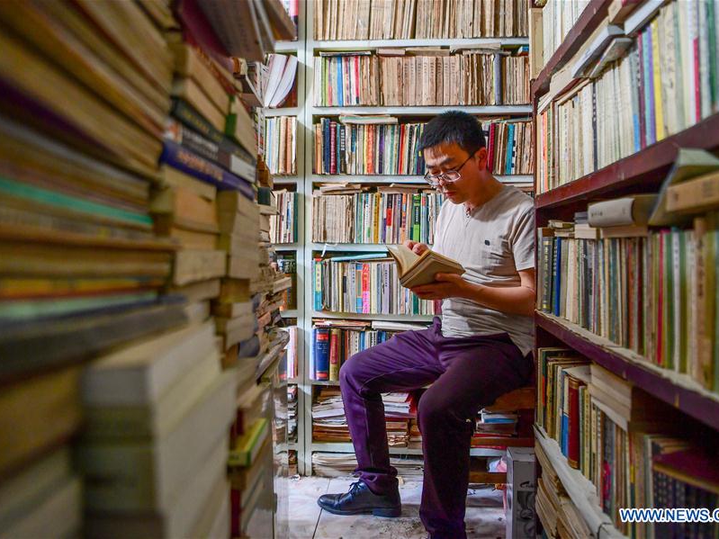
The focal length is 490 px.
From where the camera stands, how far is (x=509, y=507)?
1645 millimetres

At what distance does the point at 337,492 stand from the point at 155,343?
1835 millimetres

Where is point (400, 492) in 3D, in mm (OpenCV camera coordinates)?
(171, 922, 2044)

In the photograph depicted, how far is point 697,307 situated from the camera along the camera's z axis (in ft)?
2.37

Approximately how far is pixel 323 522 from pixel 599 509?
110cm

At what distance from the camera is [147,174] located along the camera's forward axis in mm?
563

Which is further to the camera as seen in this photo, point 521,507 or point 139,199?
point 521,507

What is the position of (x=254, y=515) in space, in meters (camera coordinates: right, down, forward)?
(-0.18, 0.41, 0.83)

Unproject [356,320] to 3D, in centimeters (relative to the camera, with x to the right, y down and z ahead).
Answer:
(-1, 24, 227)

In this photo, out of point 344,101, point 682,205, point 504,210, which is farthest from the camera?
point 344,101

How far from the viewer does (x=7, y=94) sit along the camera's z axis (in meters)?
0.36

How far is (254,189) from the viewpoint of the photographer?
1073 mm

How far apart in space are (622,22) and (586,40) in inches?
8.9

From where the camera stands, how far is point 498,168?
2171 mm

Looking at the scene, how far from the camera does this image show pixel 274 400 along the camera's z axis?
3.83 feet

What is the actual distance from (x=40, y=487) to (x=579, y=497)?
109 centimetres

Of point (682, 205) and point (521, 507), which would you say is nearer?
point (682, 205)

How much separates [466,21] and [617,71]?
1.33 metres

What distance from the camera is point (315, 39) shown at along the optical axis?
2.23 metres

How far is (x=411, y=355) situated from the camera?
187 cm

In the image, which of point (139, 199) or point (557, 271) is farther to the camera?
point (557, 271)

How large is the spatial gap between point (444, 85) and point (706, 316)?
1.73 meters

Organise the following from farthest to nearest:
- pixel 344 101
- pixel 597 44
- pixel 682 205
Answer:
pixel 344 101 > pixel 597 44 > pixel 682 205
